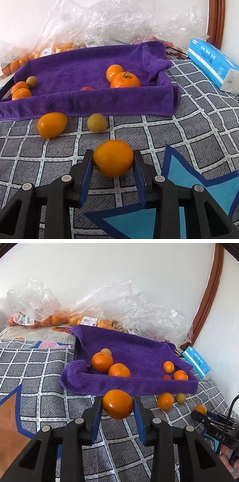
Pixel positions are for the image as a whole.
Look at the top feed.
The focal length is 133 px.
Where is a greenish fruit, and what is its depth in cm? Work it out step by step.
Position in the image: (97, 122)
Opposite edges: (86, 123), (107, 123)
Size in the image = 107 - 86 = 21 px
Actual size ≈ 2.5 cm
Distance from the camera = focal length × actual size / size in the image = 133 × 2.5 / 21 = 15.8 cm
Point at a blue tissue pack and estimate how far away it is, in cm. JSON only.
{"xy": [216, 68], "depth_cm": 19.1}
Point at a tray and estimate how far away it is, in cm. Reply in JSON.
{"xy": [89, 104], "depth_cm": 16.6}
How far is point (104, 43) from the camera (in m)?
0.326
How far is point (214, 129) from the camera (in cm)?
12.9
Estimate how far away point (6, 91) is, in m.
0.228
